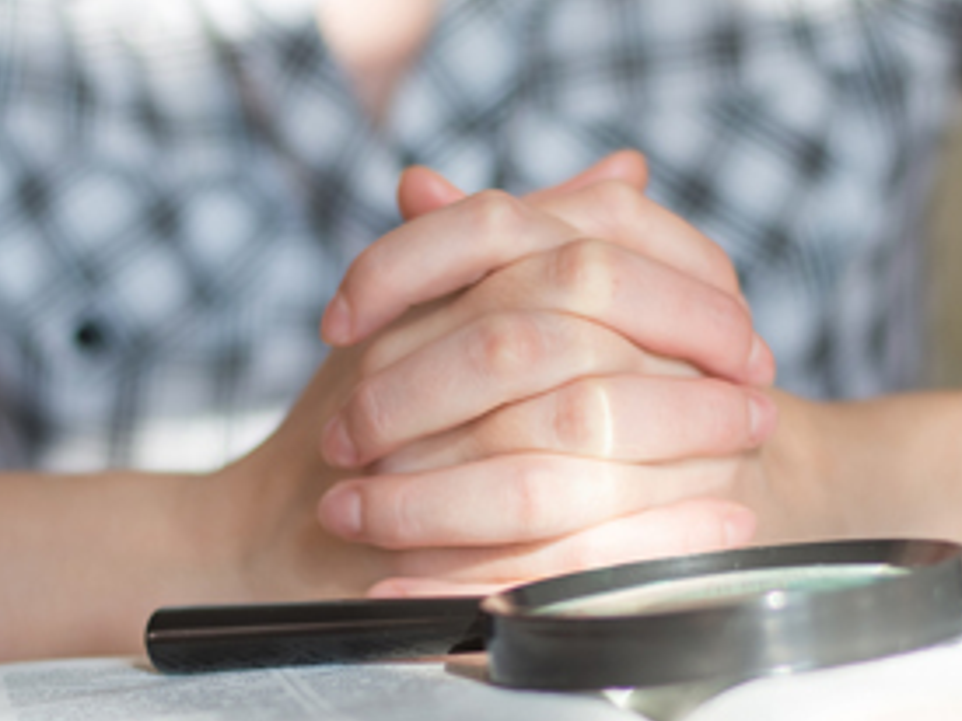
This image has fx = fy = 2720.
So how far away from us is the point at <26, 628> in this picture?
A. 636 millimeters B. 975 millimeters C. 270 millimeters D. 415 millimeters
A

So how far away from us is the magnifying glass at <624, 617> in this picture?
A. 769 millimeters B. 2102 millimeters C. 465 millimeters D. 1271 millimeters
C

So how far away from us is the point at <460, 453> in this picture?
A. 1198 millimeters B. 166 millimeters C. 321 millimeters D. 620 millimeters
D

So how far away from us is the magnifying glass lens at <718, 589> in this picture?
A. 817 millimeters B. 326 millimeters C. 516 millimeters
C

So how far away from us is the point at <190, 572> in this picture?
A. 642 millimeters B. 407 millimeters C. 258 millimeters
A

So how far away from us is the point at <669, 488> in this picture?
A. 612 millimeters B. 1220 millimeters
A

